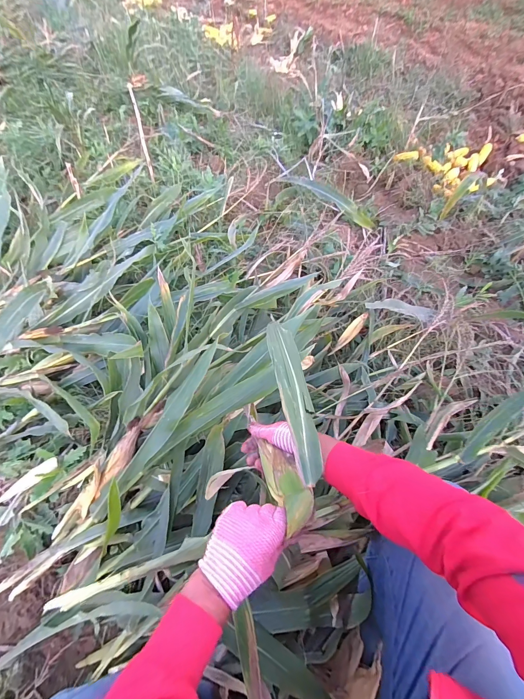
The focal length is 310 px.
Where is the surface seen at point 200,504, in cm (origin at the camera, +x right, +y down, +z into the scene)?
(-14.7, 36.9, 74.4)

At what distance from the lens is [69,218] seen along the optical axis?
1.337 metres

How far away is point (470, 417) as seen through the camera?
2.996 feet

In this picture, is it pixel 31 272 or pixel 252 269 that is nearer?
pixel 252 269

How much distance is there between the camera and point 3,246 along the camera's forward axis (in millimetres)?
1285

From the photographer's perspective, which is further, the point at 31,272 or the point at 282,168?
the point at 282,168

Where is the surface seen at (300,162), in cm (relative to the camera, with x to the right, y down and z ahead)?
(19.5, -94.8, 157.9)

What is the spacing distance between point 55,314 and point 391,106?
2.134 m

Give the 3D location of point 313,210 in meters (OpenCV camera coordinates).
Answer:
(0.244, -0.651, 1.462)

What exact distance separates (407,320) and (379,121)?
1386mm

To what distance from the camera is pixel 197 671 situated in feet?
1.037

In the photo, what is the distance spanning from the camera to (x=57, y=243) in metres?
1.281

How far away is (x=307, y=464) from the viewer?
16.83 inches

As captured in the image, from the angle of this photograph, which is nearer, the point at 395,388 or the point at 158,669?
the point at 158,669

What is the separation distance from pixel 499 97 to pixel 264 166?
5.147 ft

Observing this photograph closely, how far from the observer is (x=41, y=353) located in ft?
3.324

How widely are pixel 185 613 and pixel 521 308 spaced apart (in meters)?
1.366

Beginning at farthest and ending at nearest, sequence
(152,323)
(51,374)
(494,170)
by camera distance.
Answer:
(494,170)
(51,374)
(152,323)

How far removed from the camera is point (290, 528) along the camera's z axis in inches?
16.26

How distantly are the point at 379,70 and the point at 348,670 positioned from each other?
9.843 ft

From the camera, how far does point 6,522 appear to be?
783mm

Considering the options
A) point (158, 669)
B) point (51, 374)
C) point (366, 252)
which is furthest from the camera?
point (366, 252)

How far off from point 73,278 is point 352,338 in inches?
44.63
